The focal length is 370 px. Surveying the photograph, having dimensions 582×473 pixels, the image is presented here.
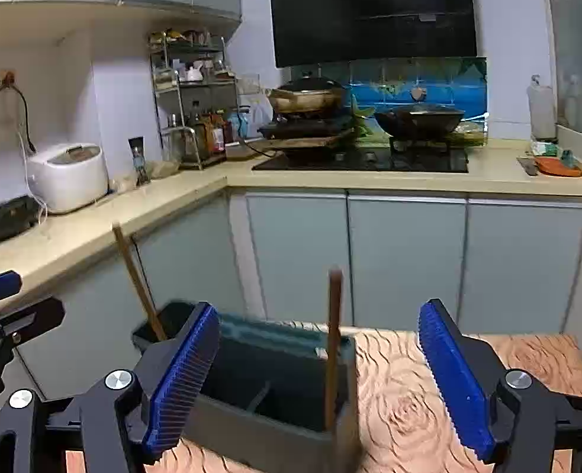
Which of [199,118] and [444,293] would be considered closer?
[444,293]

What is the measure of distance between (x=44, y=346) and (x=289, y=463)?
668 mm

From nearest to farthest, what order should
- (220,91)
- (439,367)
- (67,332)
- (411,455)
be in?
(439,367)
(411,455)
(67,332)
(220,91)

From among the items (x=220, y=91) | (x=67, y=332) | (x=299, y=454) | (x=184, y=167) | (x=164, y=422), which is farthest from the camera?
(x=220, y=91)

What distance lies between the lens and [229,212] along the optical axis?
51.86 inches

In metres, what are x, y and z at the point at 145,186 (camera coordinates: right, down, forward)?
(-0.535, -0.178, 1.258)

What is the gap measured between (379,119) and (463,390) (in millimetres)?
1214

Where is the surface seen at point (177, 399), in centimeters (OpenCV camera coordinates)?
(-3.0, 4.3, 8.5)

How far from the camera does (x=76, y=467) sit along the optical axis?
0.326m

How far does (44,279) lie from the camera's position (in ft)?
2.174

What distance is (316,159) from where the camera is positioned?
131.2cm

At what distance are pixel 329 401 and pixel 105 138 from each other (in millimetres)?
1275

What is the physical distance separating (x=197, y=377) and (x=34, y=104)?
1.512 m

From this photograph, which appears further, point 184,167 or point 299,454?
point 184,167

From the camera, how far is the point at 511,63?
3.774ft

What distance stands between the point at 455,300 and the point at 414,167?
44.6cm

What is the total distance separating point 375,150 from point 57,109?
1.304m

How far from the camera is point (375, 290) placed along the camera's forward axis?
3.900ft

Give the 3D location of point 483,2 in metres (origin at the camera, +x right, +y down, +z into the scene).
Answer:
(0.762, -0.943, 1.094)

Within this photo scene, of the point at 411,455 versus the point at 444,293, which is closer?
the point at 411,455

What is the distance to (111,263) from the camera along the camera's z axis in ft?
2.795

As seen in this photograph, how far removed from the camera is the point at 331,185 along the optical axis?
1.111m

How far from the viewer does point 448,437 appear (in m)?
0.339
